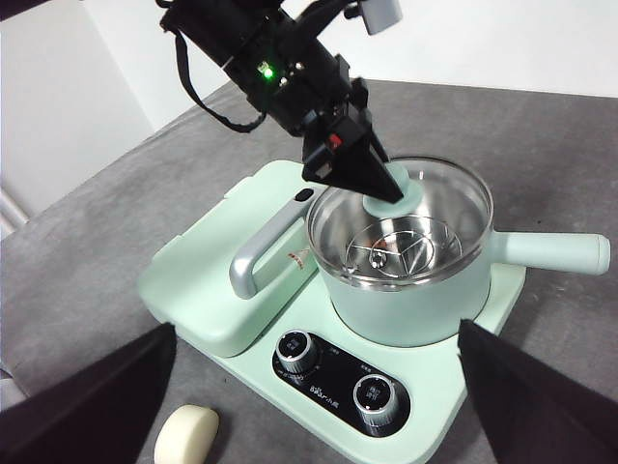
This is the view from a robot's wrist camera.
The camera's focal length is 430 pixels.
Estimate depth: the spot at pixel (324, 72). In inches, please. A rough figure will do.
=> Maybe 12 in.
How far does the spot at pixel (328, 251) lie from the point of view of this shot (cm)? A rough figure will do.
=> 38 cm.
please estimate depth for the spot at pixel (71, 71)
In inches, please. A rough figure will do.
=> I'd estimate 54 in.
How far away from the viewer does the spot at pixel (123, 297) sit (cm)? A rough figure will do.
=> It's about 60 cm away.
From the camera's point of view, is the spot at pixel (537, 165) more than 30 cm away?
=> yep
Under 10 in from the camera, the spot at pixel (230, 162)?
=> nope
